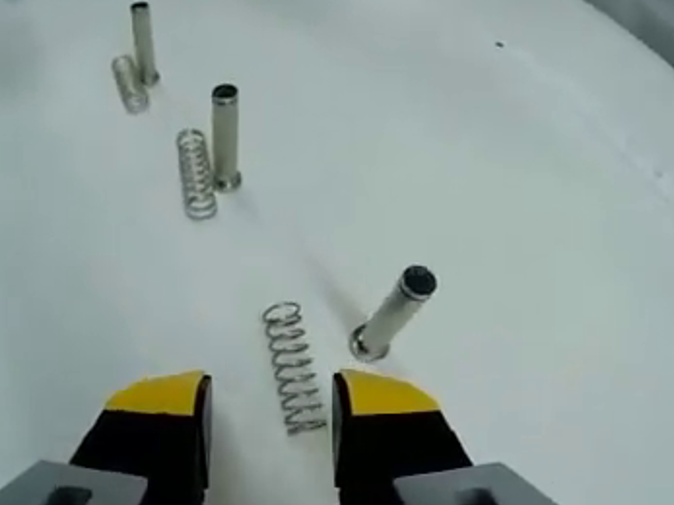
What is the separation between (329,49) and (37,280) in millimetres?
267

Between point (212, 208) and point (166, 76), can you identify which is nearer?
point (212, 208)

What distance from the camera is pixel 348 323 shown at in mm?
177

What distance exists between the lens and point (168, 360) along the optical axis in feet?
0.491

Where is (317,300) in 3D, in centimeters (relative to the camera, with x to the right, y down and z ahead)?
(-0.8, 2.1, 18.0)

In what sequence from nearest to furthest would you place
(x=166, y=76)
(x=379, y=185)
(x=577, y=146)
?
(x=379, y=185) < (x=166, y=76) < (x=577, y=146)

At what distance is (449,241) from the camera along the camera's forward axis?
213 millimetres

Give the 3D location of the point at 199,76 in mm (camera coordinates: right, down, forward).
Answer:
(-92, -120, 252)

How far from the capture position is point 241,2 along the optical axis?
0.330 m

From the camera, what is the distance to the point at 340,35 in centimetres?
31.9

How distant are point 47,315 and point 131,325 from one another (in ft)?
0.130

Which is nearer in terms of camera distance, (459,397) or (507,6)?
(459,397)

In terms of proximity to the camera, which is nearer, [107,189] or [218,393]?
[218,393]

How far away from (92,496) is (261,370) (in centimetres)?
10.6

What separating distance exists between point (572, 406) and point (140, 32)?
322 millimetres

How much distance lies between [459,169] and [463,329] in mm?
107

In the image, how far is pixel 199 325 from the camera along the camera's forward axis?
161 mm

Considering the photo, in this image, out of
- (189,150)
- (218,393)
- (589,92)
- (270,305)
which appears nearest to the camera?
(218,393)

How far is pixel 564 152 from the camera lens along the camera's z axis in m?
0.289

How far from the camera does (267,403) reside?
0.151m

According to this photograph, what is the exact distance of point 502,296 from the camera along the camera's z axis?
201 mm

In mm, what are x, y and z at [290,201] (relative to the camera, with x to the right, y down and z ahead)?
(-23, -26, 207)
